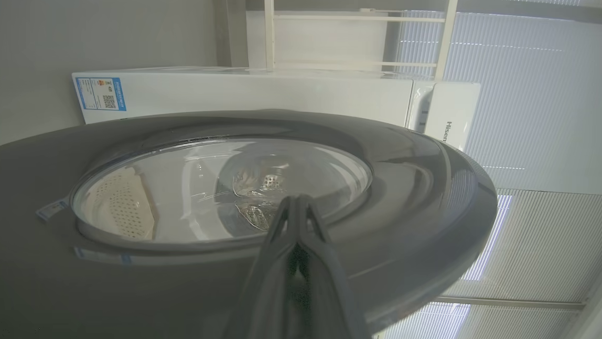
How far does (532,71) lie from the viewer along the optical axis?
1.10 meters

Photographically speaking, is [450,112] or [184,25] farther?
[184,25]

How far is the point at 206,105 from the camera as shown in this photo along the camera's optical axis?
18.84 inches

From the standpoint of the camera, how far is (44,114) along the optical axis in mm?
442

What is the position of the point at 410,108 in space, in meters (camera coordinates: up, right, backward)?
(0.105, 0.191, -0.440)

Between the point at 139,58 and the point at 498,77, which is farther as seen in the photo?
the point at 498,77

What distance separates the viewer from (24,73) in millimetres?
399

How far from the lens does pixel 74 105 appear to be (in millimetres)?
498

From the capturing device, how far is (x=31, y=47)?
40.4 centimetres

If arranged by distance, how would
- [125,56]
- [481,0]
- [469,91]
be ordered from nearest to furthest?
[469,91]
[125,56]
[481,0]

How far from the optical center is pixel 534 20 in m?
1.02

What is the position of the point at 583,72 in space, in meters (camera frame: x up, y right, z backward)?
(0.437, 1.283, -1.069)

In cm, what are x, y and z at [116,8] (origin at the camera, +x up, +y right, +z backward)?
(37.3, -42.8, -56.4)

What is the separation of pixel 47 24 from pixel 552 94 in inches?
69.96

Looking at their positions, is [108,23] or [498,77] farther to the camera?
[498,77]

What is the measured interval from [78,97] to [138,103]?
5.24 inches

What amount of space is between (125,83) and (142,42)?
24.1 centimetres

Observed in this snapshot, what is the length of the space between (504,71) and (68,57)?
154.1 cm

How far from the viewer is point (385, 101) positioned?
44.1cm

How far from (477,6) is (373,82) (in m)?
1.02

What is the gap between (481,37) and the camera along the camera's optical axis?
107.2 cm

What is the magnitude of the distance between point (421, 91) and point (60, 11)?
671 mm

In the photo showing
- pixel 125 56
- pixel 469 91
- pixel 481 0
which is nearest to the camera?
pixel 469 91
